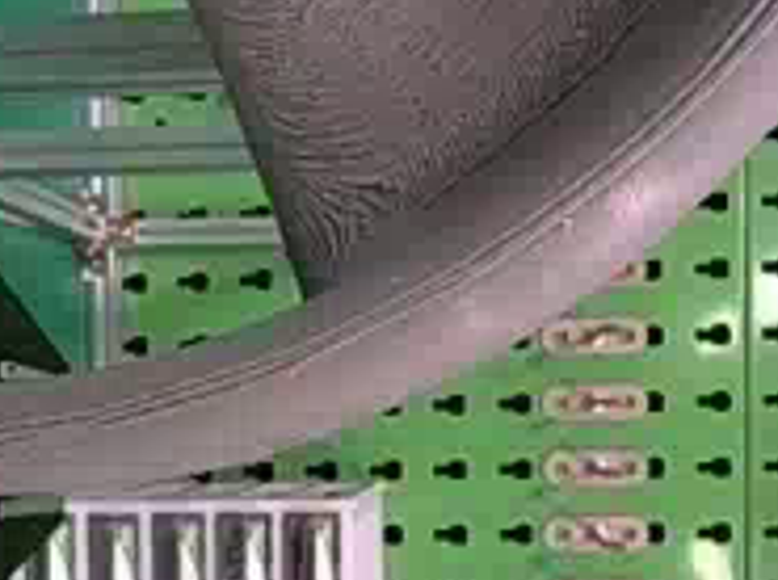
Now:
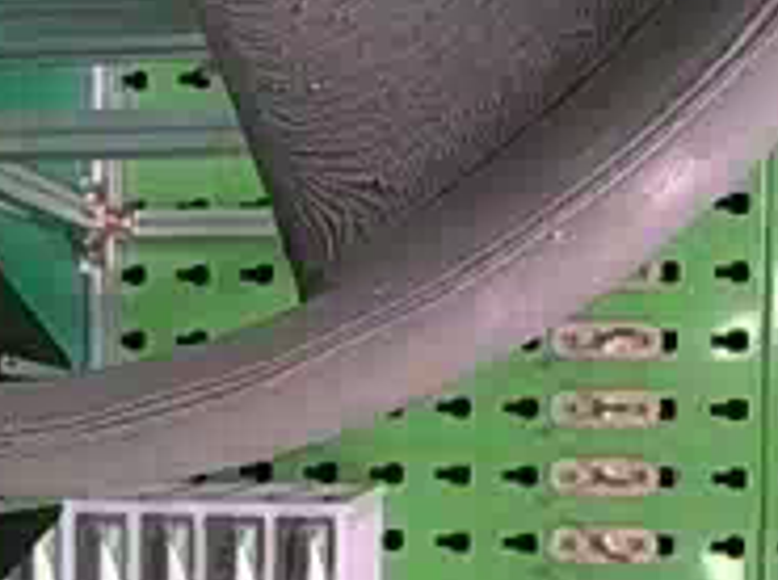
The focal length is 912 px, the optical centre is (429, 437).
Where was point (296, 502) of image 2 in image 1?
[300, 499]
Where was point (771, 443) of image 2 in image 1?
[753, 432]
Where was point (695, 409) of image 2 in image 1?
[682, 401]
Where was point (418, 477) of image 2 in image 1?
[417, 473]
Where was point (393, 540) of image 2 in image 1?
[393, 535]
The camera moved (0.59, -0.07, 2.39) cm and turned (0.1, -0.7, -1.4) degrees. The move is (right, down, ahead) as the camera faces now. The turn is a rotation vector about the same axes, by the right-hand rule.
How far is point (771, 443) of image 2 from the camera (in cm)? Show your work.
Match in image 1: (753, 432)
Lens distortion: small
Corrected for the turn = (753, 432) rotated by (-0.1, 0.7, 1.4) degrees = (766, 442)
Parallax in x = 766 - 771 = -5 px, too small to triangulate
Depth ~ 65.3 cm
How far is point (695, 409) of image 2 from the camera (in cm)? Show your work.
Match in image 1: (682, 401)
Lens distortion: small
Corrected for the turn = (682, 401) rotated by (-0.1, 0.7, 1.4) degrees = (695, 409)
Parallax in x = 695 - 695 = 0 px, too small to triangulate
Depth ~ 65.7 cm
